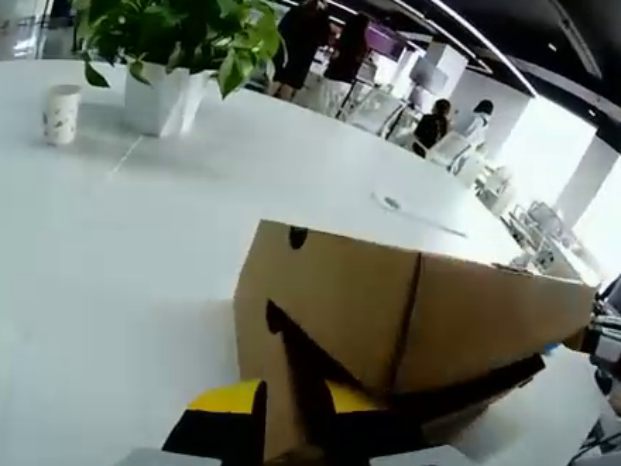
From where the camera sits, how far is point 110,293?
205 mm

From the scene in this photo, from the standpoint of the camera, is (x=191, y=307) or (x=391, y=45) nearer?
(x=191, y=307)

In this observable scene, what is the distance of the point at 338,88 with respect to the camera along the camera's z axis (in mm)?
2673

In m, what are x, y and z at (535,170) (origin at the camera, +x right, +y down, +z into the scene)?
(3.923, -1.147, 4.010)

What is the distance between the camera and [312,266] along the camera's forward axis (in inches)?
4.79

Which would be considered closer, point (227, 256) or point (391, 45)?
point (227, 256)

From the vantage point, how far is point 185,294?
9.47 inches

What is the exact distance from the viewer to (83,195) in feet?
0.888

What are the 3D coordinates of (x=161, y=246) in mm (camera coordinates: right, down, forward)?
(-148, 12, 270)

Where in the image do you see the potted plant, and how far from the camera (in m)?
(172, 20), 0.286 m

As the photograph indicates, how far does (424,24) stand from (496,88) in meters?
2.079

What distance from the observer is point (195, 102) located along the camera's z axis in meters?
0.458

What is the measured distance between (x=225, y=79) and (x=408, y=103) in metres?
3.893

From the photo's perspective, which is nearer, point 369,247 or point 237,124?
point 369,247

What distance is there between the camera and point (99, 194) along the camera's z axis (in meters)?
0.283

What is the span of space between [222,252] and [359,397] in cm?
24.3

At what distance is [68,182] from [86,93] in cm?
40.0

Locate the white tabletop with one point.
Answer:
[17, 253]

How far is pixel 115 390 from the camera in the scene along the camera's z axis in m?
0.150
